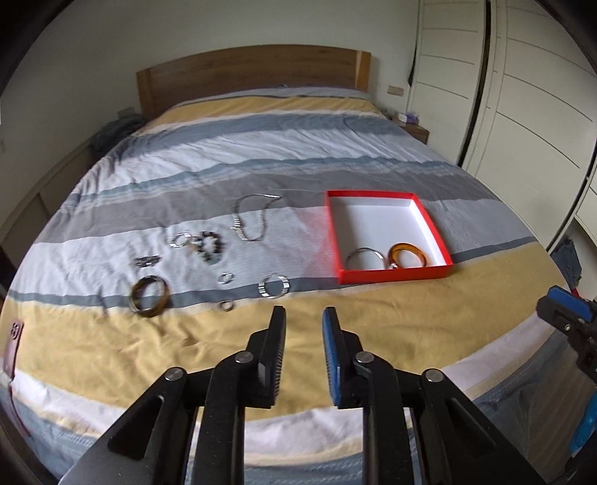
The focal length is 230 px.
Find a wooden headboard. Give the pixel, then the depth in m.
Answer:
(254,71), 1.275 m

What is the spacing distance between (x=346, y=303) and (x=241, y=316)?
150 mm

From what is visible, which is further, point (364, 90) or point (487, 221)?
point (364, 90)

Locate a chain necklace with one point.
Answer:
(254,218)

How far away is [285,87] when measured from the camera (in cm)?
132.3

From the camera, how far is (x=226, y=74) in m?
1.241

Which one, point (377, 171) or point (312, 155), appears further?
point (312, 155)

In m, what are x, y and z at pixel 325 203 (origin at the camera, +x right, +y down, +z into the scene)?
(0.046, -0.110, 0.489)

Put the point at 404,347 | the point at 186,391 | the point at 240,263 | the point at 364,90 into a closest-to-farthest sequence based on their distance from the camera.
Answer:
the point at 186,391, the point at 404,347, the point at 240,263, the point at 364,90

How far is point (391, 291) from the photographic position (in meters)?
0.344

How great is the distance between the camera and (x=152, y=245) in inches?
15.34

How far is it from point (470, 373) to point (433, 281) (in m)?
0.176

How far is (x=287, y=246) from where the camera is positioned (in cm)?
39.8

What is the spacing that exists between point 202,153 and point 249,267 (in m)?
0.572

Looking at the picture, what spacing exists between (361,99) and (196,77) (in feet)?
4.034

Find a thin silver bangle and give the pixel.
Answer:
[365,257]

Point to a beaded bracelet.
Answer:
(213, 246)

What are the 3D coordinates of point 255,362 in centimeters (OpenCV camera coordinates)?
(-1.8, 3.9, 7.6)

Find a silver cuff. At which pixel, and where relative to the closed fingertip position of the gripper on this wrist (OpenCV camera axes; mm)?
(274,286), offset (-43, 13, 208)

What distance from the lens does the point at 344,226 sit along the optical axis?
0.441 meters

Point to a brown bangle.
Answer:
(148,300)

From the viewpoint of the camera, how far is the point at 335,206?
479 mm

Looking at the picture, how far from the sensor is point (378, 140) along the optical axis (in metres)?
0.884
